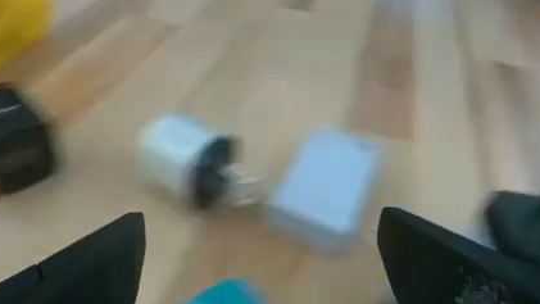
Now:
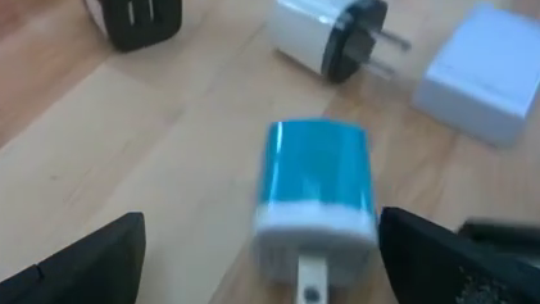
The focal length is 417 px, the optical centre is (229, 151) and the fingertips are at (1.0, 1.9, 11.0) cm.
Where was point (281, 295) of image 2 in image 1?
out of view
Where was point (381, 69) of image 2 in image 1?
[240, 194]
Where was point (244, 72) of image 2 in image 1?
[118, 205]
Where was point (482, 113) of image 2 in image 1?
[319, 231]
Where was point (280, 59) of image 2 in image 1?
[150, 191]
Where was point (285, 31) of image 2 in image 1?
[151, 170]
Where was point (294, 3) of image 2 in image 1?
[156, 147]
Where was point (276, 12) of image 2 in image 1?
[141, 154]
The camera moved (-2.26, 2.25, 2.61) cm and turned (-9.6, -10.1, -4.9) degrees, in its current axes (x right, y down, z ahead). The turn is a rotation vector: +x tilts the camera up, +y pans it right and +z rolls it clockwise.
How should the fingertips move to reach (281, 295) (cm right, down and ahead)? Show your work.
In image 1: out of view, so can't triangulate
Depth by eye ≈ 11.6 cm
Right of the camera = (x − centre x) × depth ÷ focal length = (281 − 229) × 11.6 ÷ 417 = 1.4 cm
Down from the camera = (y − centre y) × depth ÷ focal length = (295 − 151) × 11.6 ÷ 417 = 4.0 cm
From the fingertips = (right, down, depth) − fingertips = (1.4, 4.0, 11.6) − (1.0, 1.9, 11.0) = (0.4, 2.1, 0.6) cm
If I closed now, would that point be between the fingertips? no
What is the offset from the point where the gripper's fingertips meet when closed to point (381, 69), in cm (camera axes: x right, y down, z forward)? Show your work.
In image 1: (240, 194)
Lens distortion: small
With the camera's turn undone = (240, 194) rotated by (9.6, 10.1, 4.9) degrees = (314, 128)
Disparity in x = 314 − 381 = -67 px
Pixels from centre = 314 − 229 = 85 px
Depth = (focal length × move right − pixels from centre × move ahead) ÷ disparity = (417 × (-2.26) − 85 × 2.61) ÷ (-67) = (-942.42 − 221.85) ÷ (-67) = -1164.27 ÷ (-67) = 17.4 cm
Right of the camera = (x − centre x) × depth ÷ focal length = (381 − 229) × 17.4 ÷ 417 = 6.3 cm
Down from the camera = (y − centre y) × depth ÷ focal length = (69 − 151) × 17.4 ÷ 417 = -3.4 cm
From the fingertips = (right, down, depth) − fingertips = (6.3, -3.4, 17.4) − (1.0, 1.9, 11.0) = (5.3, -5.3, 6.4) cm
If I closed now, would that point be between the fingertips? no
